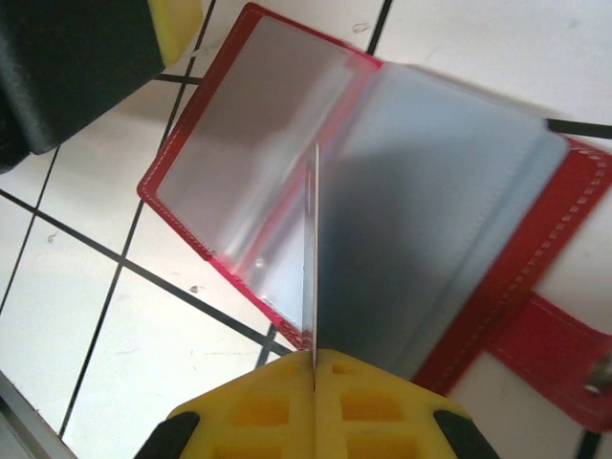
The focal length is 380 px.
Tell me which of the point at (367,372) and the point at (417,111) is more distant from the lens.
The point at (417,111), I'd say.

Compared to the point at (403,116), how much farther from the lens is the point at (82,288)?
About 7 cm further away.

Estimate the camera's range to the point at (127,419).
It's roughly 17 cm from the lens.

From this vantage point, how far off is the point at (408,92)?
Maybe 14 cm.

How far back from the lens is the point at (161,382)?
The camera is 17 cm from the point at (161,382).

